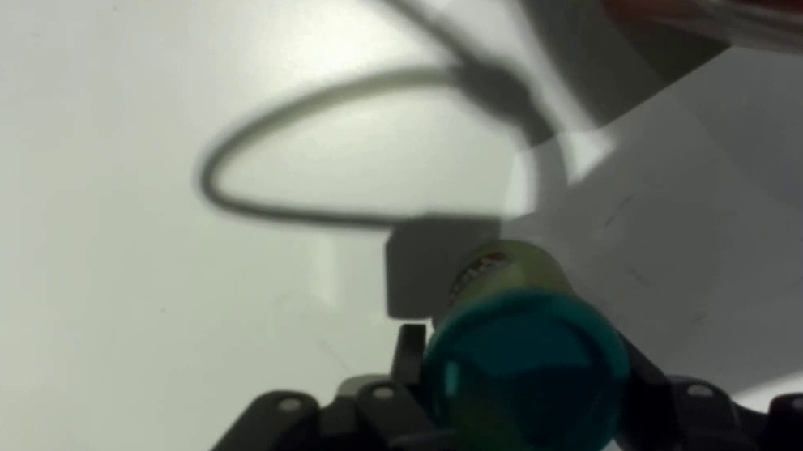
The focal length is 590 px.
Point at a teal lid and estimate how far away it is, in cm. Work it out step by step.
Pixel: (524, 366)
Opposite edges: (424, 362), (620, 402)
Span in pixels = sqrt((620 - 424)**2 + (402 - 362)**2) = 200 px
Physical span ~ 4.7 cm
Distance = focal length * physical span / span in pixels = 590 * 4.7 / 200 = 13.9 cm
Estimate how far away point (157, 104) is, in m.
0.178
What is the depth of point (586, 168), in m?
0.174
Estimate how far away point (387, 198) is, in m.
0.183
